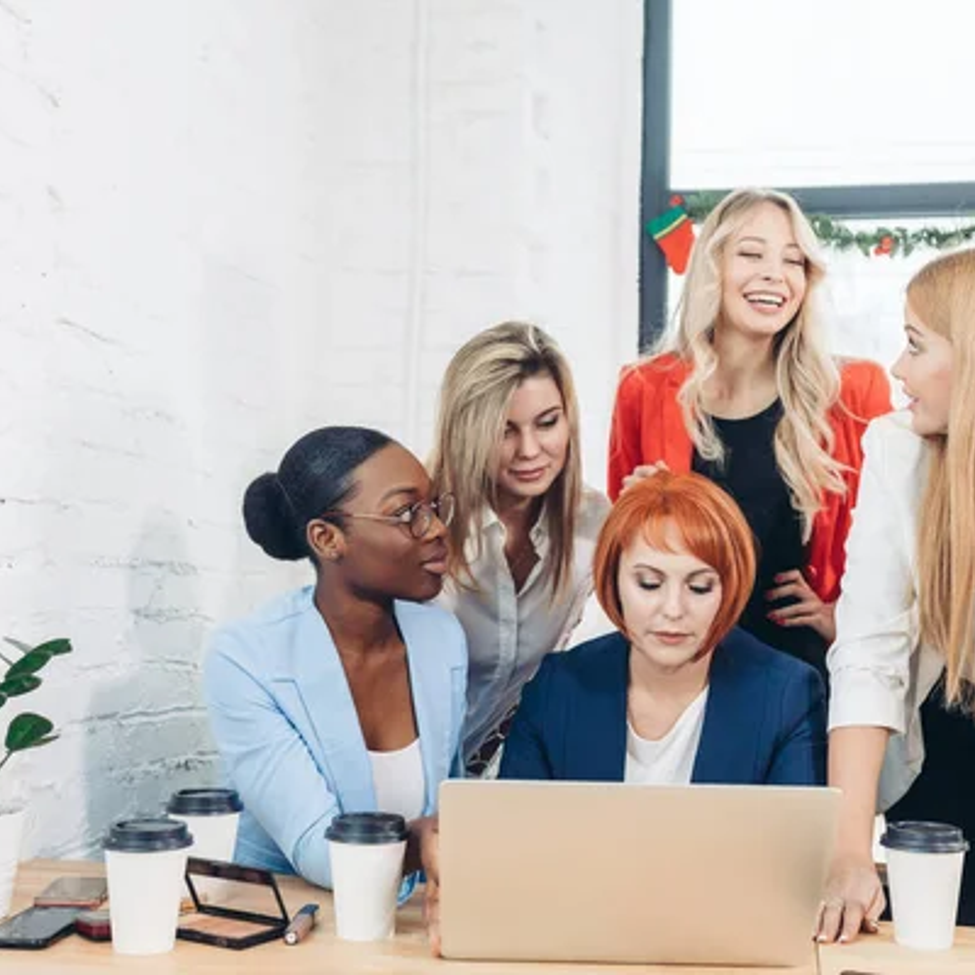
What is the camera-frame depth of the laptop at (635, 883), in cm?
144.4
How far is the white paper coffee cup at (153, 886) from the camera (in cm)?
152.6
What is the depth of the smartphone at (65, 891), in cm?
176.4
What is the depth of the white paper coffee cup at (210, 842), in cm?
183.3
